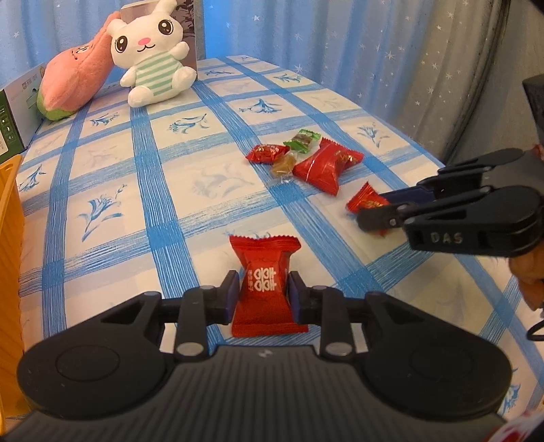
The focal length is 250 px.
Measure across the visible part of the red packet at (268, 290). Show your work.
Real span: about 5.8 cm
Edges: (267, 237), (270, 334)
Span in the image = sqrt((270 - 267)^2 + (334 - 237)^2) = 97 px
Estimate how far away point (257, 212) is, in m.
0.22
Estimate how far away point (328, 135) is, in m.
0.31
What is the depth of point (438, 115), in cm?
86.9
